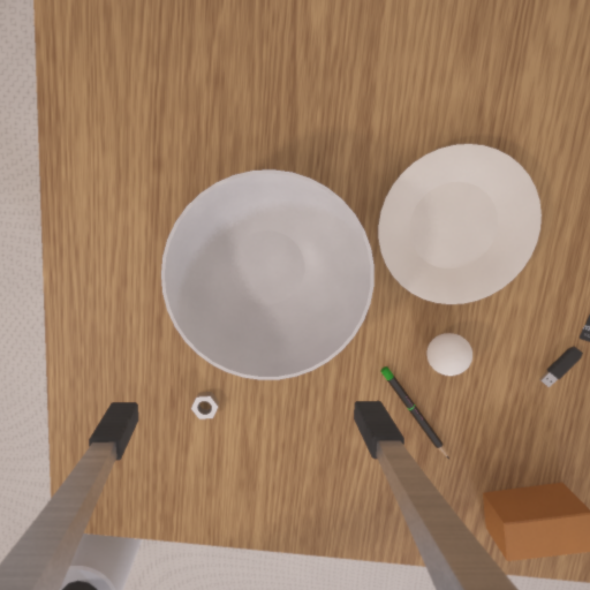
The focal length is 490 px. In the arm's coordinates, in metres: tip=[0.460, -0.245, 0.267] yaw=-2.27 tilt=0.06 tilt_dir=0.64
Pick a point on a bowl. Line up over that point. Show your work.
Bowl: at (267, 274)
Spot straight below the gripper: (265, 264)
Offset right in the image ≈ 0.003 m
Offset up in the image ≈ -0.011 m
Image right, in the arm's axes = (cos(yaw), sin(yaw)) = (cos(-2.27), sin(-2.27)) = (-0.644, -0.765)
Image up, in the arm's axes = (-sin(yaw), cos(yaw)) = (0.765, -0.644)
Move = offset right × image right + offset up × image up = 0.003 × (-0.644, -0.765) + (-0.011) × (0.765, -0.644) = (-0.010, 0.005) m
Target = tip + move = (0.460, -0.245) + (-0.010, 0.005) = (0.450, -0.240) m
Length of the move = √((-0.010)² + 0.005²) = 0.011 m
Lined up already (within 0.02 m)? 0.011 < 0.02, so yes
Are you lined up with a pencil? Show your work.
Pencil: at (414, 409)
Spot straight below the gripper: (265, 264)
Offset right in the image ≈ 0.162 m
Offset up in the image ≈ -0.157 m
Image right, in the arm's axes = (cos(yaw), sin(yaw)) = (cos(-2.27), sin(-2.27)) = (-0.644, -0.765)
Image up, in the arm's axes = (-sin(yaw), cos(yaw)) = (0.765, -0.644)
Move = offset right × image right + offset up × image up = 0.162 × (-0.644, -0.765) + (-0.157) × (0.765, -0.644) = (-0.224, -0.023) m
Target = tip + move = (0.460, -0.245) + (-0.224, -0.023) = (0.236, -0.268) m
Length of the move = √((-0.224)² + (-0.023)²) = 0.225 m
Lined up (within 0.02 m)? 0.225 ≥ 0.02, so no
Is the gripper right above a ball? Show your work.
Ball: at (449, 354)
Spot straight below the gripper: (265, 264)
Offset right in the image ≈ 0.182 m
Offset up in the image ≈ -0.082 m
Image right, in the arm's axes = (cos(yaw), sin(yaw)) = (cos(-2.27), sin(-2.27)) = (-0.644, -0.765)
Image up, in the arm's axes = (-sin(yaw), cos(yaw)) = (0.765, -0.644)
Move = offset right × image right + offset up × image up = 0.182 × (-0.644, -0.765) + (-0.082) × (0.765, -0.644) = (-0.180, -0.086) m
Target = tip + move = (0.460, -0.245) + (-0.180, -0.086) = (0.280, -0.331) m
Length of the move = √((-0.180)² + (-0.086)²) = 0.199 m
Lined up (within 0.02 m)? 0.199 ≥ 0.02, so no
